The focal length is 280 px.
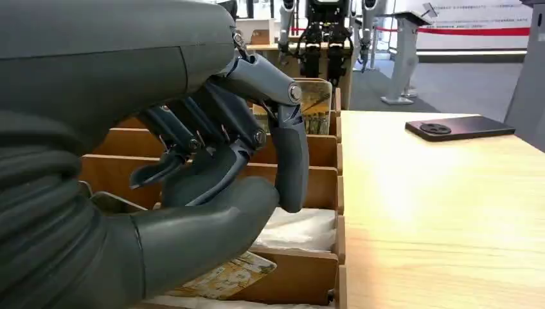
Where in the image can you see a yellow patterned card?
(225,279)

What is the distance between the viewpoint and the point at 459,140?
1.451ft

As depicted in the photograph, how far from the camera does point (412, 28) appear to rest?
291.2 cm

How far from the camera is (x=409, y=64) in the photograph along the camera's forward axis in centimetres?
298.8
